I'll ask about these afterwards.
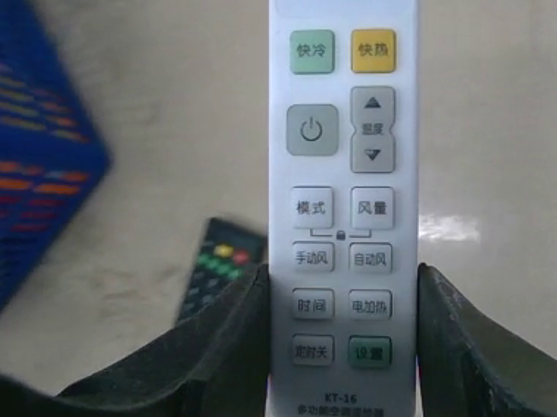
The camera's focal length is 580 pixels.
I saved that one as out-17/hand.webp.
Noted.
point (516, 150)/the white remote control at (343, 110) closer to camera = the white remote control at (343, 110)
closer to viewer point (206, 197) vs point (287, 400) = point (287, 400)
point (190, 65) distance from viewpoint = 43.2 centimeters
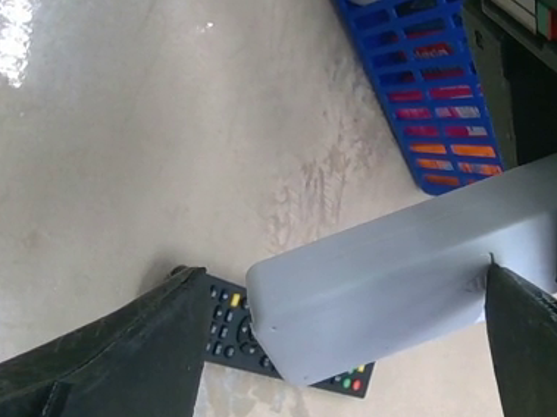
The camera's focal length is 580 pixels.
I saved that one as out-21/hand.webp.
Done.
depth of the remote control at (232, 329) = 34.4 centimeters
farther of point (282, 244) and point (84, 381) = point (282, 244)
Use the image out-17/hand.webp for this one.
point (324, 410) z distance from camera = 13.3 centimeters
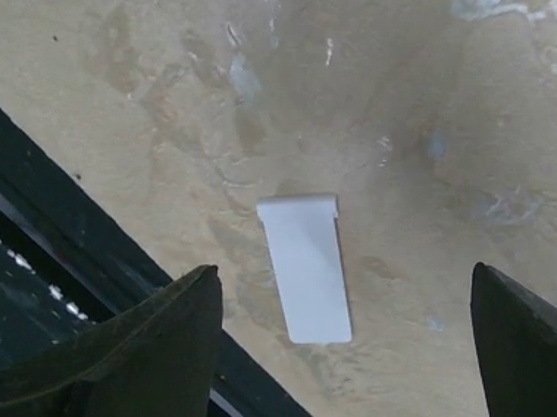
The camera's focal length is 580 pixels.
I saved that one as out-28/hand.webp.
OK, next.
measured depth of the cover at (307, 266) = 20.3 centimeters
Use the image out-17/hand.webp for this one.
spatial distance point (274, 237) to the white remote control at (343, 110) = 3.3 centimeters
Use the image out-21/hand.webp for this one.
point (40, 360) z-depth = 9.0 centimeters
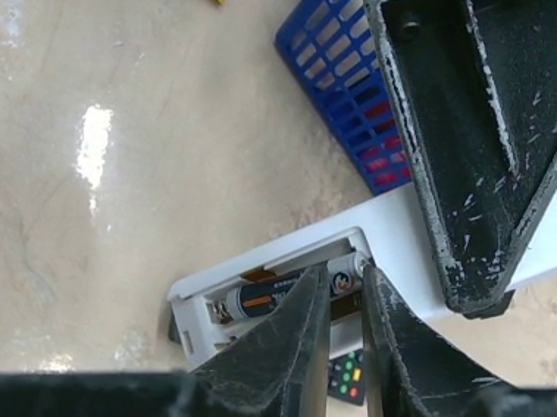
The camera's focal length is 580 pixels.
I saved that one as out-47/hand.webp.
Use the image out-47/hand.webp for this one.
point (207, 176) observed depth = 47.9 centimeters
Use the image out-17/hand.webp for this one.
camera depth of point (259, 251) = 36.1 centimeters
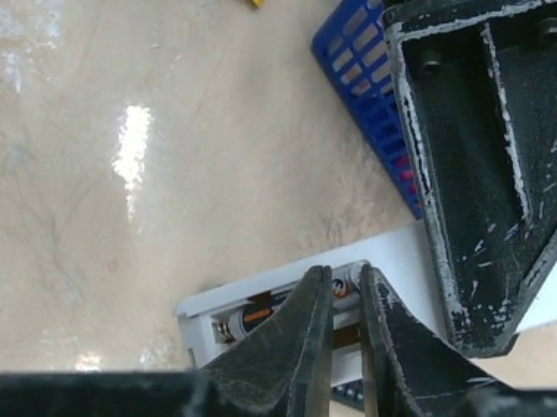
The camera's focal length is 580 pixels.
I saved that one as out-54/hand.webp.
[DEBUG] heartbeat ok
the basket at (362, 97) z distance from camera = 50.6 centimeters
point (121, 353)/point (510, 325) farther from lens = point (121, 353)
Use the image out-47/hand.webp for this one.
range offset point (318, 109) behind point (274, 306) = 38.6 centimeters
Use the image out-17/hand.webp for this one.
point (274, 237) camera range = 13.4 centimeters
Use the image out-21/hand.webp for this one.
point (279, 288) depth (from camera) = 14.2 centimeters
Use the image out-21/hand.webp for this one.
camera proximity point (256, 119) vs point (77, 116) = point (77, 116)
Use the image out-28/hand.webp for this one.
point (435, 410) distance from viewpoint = 22.9 centimeters
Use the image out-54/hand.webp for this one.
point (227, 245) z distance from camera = 45.5 centimeters
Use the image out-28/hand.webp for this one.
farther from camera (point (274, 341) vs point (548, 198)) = point (274, 341)
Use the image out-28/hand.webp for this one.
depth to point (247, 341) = 22.9 centimeters
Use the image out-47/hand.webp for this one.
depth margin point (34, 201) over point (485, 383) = 33.9 centimeters
